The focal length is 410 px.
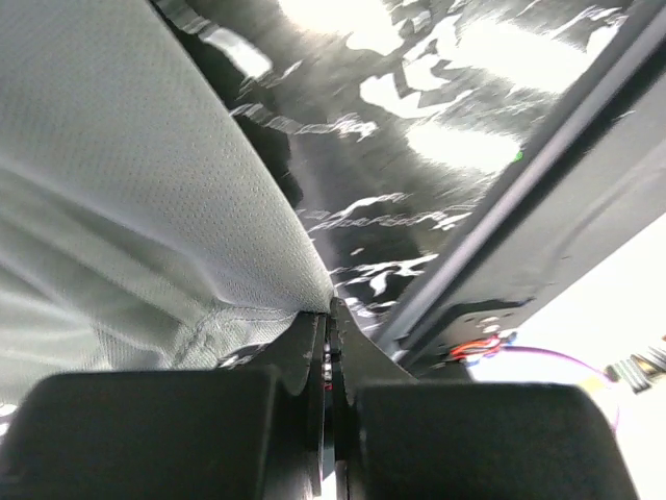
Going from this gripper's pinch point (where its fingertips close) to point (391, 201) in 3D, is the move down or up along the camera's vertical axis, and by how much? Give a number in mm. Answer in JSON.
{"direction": "up", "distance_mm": 42}

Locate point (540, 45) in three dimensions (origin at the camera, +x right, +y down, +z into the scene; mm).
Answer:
(70, -71, 136)

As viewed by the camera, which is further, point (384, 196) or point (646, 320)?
point (646, 320)

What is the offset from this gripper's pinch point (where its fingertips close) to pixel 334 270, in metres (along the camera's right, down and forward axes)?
(0.002, -0.011, 0.062)

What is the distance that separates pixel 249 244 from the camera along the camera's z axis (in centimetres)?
13.4

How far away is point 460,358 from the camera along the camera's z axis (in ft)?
1.196

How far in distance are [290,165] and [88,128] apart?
63 mm

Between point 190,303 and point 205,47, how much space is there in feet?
0.359

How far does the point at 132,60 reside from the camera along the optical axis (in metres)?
0.100

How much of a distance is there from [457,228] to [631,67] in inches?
3.83

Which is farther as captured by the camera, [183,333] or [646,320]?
[646,320]

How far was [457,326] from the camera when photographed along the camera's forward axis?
0.325 m

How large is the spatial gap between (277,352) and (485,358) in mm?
364

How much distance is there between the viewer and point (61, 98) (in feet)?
0.335

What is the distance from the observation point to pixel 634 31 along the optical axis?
14.4 cm

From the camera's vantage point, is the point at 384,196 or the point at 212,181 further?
the point at 384,196

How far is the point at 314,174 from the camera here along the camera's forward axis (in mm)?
154

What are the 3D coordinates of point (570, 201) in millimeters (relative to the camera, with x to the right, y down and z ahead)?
(131, -29, 223)

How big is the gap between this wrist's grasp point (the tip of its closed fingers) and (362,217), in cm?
5.1

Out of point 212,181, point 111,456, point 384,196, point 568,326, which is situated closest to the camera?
point 111,456

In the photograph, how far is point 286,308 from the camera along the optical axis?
6.05 inches

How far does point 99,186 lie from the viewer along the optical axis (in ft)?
0.391

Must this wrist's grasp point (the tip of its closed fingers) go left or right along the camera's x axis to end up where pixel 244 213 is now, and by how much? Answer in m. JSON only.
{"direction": "left", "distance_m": 0.027}

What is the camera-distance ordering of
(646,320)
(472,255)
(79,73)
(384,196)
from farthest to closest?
1. (646,320)
2. (472,255)
3. (384,196)
4. (79,73)

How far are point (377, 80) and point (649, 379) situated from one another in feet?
7.649

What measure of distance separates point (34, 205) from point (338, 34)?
111 millimetres

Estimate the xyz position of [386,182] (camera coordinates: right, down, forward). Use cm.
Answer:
(2.2, -3.0, 17.0)
